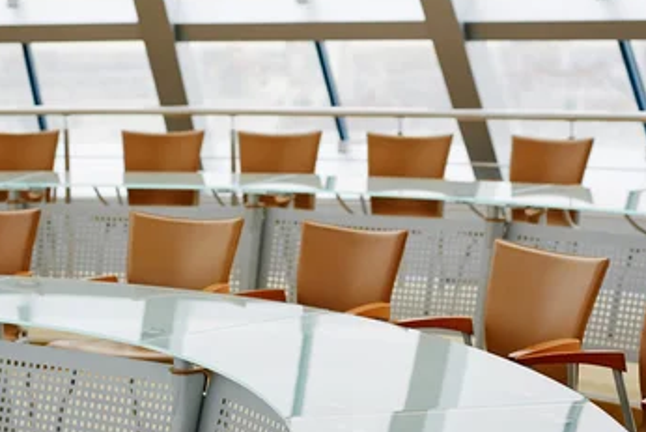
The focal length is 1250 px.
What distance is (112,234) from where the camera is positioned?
6684 mm

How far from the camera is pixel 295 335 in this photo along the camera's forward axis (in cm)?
377

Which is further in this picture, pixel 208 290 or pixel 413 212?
pixel 413 212

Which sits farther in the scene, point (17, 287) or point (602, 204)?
point (602, 204)

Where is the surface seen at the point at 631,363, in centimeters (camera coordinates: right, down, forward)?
(143, 68, 580)

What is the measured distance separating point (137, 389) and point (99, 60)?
8.50 m

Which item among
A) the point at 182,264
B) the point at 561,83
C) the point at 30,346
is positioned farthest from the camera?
the point at 561,83

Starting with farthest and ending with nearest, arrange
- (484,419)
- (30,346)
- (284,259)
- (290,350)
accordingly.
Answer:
(284,259) > (30,346) > (290,350) > (484,419)

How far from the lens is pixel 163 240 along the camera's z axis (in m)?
5.28

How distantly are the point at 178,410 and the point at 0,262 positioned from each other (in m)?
1.99

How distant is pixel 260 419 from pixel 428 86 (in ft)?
27.0

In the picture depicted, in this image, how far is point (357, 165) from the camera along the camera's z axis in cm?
1176

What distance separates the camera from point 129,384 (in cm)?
405

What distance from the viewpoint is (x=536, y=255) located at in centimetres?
445

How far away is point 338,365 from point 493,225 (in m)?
2.61

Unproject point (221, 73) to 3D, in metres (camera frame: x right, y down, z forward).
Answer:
(-0.96, -1.34, 11.89)

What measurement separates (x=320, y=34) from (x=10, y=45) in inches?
129

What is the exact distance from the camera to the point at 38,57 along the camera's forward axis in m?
12.2

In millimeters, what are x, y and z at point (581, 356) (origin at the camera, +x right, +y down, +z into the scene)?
(803, 435, 3896)

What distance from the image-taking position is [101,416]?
411 cm

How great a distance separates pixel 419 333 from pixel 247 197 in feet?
9.52

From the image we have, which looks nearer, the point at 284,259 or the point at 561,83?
the point at 284,259

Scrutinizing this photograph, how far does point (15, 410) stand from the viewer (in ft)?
14.0
